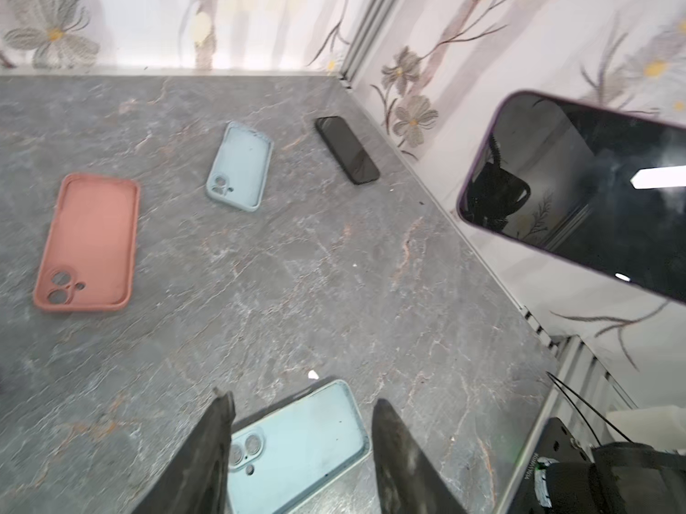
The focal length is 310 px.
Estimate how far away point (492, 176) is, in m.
0.167
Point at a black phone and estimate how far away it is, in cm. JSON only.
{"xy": [333, 129], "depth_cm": 59.4}
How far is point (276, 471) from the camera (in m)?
0.285
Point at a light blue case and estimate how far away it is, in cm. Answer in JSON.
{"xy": [239, 170], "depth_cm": 45.0}
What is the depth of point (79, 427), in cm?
24.6
